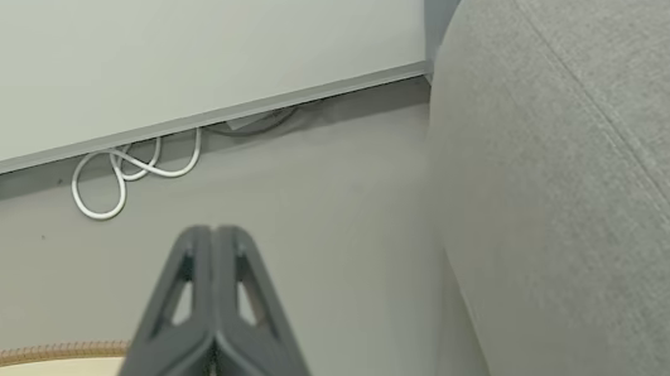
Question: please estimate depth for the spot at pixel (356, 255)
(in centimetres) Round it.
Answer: Roughly 71 cm.

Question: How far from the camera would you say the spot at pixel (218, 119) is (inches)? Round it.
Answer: Roughly 32 in.

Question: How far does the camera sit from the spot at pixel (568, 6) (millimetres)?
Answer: Roughly 368 mm.

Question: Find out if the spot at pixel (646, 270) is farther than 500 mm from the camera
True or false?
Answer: False.

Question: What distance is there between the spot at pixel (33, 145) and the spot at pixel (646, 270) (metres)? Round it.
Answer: Roughly 0.76 m.

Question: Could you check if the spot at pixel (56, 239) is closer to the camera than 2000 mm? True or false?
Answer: True.

